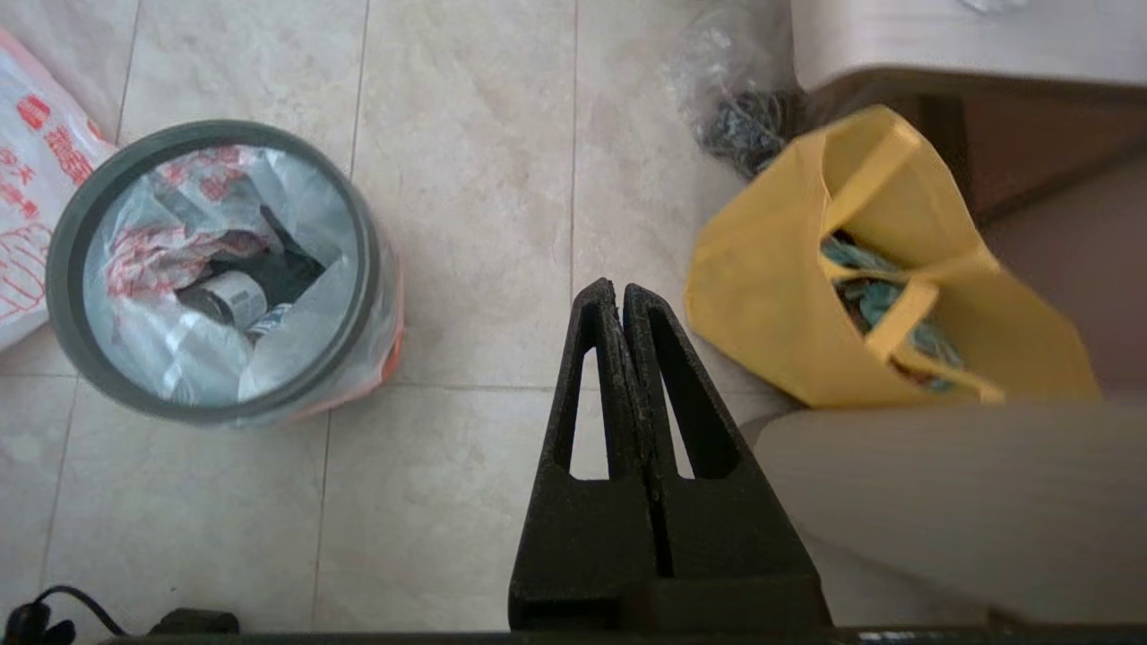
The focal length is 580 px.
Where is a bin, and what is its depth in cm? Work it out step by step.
Position in the image: (81, 224)
Edges: (202, 121), (240, 426)
Span in the image = sqrt((240 - 202)^2 + (426 - 121)^2) = 307 px
Real span ≈ 26.2 cm
Depth = focal length * real span / span in the image = 580 * 26.2 / 307 = 49.5 cm
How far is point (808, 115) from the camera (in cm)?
77.7
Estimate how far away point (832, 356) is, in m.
0.539
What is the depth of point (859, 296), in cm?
54.2
